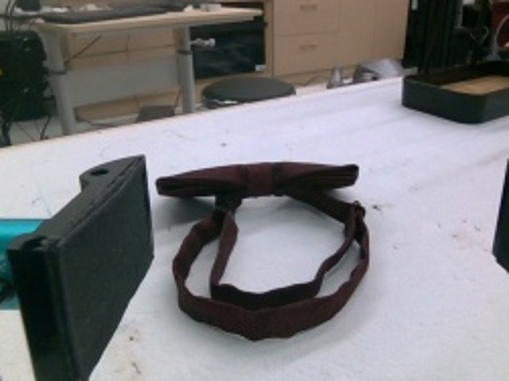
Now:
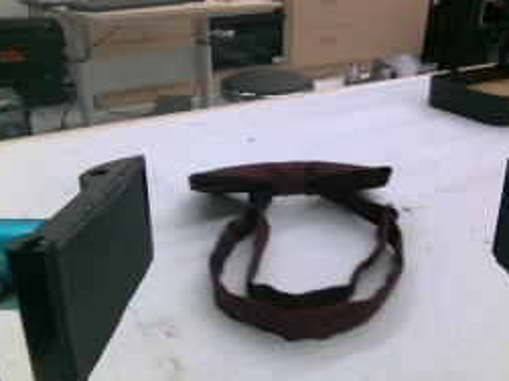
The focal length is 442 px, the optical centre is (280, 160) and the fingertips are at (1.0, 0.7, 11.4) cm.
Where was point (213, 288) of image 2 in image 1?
[177, 291]
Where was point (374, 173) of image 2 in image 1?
[341, 171]
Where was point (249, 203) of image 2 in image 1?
[216, 206]
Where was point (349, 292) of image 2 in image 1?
[315, 290]
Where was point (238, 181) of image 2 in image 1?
[205, 183]
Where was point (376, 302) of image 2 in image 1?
[340, 299]
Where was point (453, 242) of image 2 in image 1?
[420, 237]
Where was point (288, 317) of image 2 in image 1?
[252, 316]
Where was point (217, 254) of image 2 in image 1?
[181, 257]
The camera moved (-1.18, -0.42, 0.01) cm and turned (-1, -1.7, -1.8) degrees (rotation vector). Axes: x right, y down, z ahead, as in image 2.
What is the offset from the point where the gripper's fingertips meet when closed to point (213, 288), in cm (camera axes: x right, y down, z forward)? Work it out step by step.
Match in image 1: (177, 291)
Lens distortion: small
Without the rotation = (177, 291) rotated by (1, 1.7, 1.8) degrees = (187, 279)
Shift in x = 187 - 213 = -26 px
Pixels from centre = 187 - 280 = -93 px
Depth = (focal length * move right - pixels from centre * move ahead) / shift = (442 * (-1.18) - (-93) * 0.01) / (-26) = (-521.56 - (-0.93)) / (-26) = -520.63 / (-26) = 20.0 cm
Right of the camera = (x - centre x) * depth / focal length = (213 - 280) * 20.0 / 442 = -3.0 cm
Down from the camera = (y - centre y) * depth / focal length = (288 - 160) * 20.0 / 442 = 5.8 cm
From the fingertips = (right, down, depth) - fingertips = (-3.0, 5.8, 20.0) - (1.0, 0.7, 11.4) = (-4.0, 5.1, 8.6) cm
Between the fingers? no
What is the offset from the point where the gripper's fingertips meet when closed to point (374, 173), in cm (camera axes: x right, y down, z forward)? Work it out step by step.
Match in image 1: (341, 171)
Lens distortion: small
Without the rotation = (341, 171) rotated by (1, 1.7, 1.8) degrees = (354, 165)
Shift in x = 354 - 374 = -20 px
Pixels from centre = 354 - 280 = 74 px
Depth = (focal length * move right - pixels from centre * move ahead) / shift = (442 * (-1.18) - 74 * 0.01) / (-20) = (-521.56 - 0.74) / (-20) = -522.3 / (-20) = 26.1 cm
Right of the camera = (x - centre x) * depth / focal length = (374 - 280) * 26.1 / 442 = 5.6 cm
Down from the camera = (y - centre y) * depth / focal length = (173 - 160) * 26.1 / 442 = 0.8 cm
From the fingertips = (right, down, depth) - fingertips = (5.6, 0.8, 26.1) - (1.0, 0.7, 11.4) = (4.6, 0.1, 14.7) cm
Between the fingers? no
